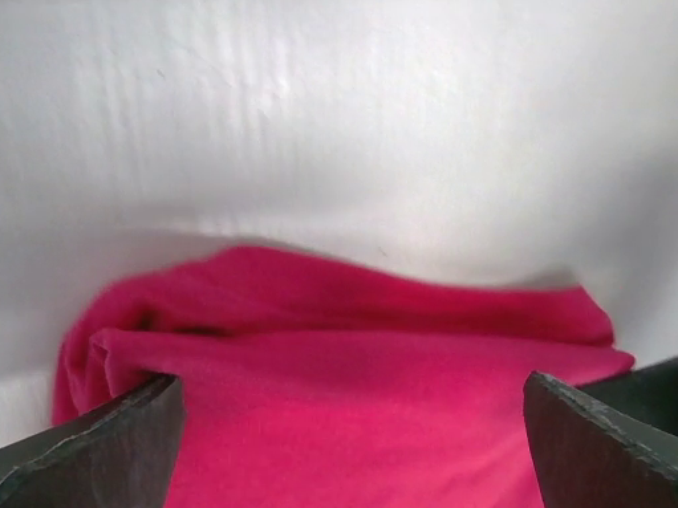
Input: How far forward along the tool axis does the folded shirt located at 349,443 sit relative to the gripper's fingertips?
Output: about 0.7 inches
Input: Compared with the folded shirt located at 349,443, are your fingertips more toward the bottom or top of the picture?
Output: top
